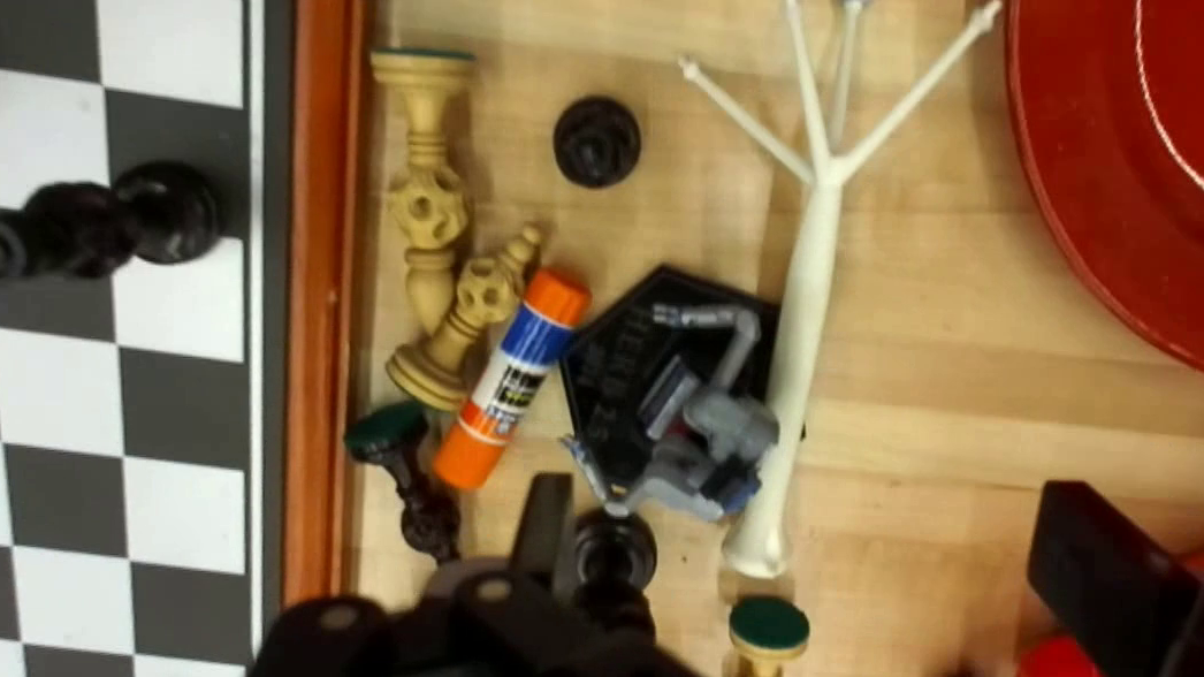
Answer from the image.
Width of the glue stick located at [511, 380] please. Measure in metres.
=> That'd be about 0.018 m.
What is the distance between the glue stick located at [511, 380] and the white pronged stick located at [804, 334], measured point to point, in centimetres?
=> I get 9.5 cm.
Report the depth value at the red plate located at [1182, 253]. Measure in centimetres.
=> It's 27.5 cm away.
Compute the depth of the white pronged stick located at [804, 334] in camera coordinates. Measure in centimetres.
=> I'd estimate 26.2 cm.
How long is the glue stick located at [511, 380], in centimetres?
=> I'd guess 8.2 cm.
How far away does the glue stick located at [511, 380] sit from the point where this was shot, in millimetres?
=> Looks like 276 mm.
